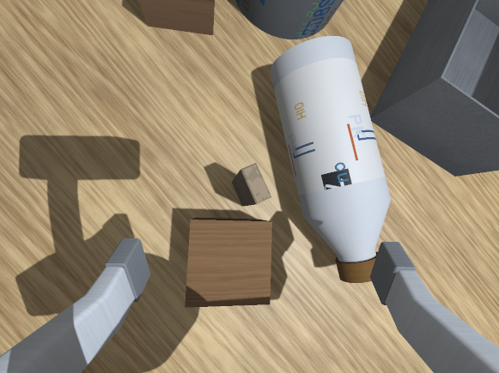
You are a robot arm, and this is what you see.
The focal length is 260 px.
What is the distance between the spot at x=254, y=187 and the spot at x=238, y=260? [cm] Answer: Roughly 5 centimetres.
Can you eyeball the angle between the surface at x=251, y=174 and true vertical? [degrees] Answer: Roughly 90 degrees.
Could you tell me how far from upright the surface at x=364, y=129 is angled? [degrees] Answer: Roughly 68 degrees.
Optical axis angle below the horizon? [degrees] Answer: Roughly 80 degrees.
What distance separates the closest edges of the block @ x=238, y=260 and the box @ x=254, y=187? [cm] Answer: Roughly 1 centimetre.
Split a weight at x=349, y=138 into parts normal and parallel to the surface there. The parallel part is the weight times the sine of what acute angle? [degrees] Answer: Roughly 3 degrees.
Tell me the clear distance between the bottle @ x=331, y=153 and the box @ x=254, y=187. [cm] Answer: Roughly 3 centimetres.
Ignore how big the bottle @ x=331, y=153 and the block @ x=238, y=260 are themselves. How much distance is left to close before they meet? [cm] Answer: Roughly 3 centimetres.
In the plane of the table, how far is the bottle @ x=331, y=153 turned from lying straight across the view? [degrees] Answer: Roughly 78 degrees.
